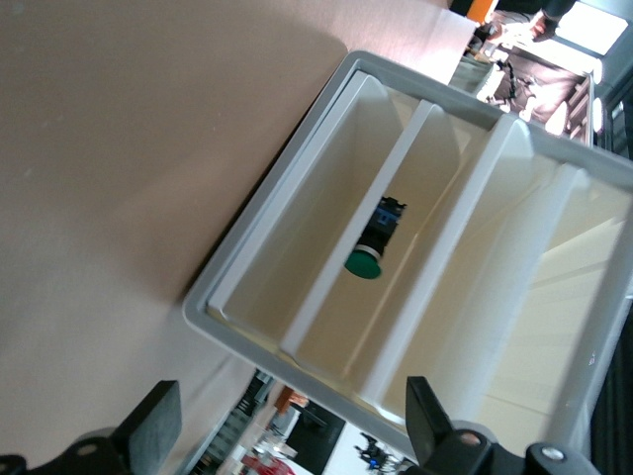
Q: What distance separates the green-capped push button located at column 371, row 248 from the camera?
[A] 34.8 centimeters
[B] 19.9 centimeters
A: A
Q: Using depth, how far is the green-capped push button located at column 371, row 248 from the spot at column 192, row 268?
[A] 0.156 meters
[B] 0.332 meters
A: A
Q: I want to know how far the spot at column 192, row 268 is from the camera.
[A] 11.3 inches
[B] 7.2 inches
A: A
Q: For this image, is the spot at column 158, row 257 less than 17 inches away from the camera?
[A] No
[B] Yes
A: B
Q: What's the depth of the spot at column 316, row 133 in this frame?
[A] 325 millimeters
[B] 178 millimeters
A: A
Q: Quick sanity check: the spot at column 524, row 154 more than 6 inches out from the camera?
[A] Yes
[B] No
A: A
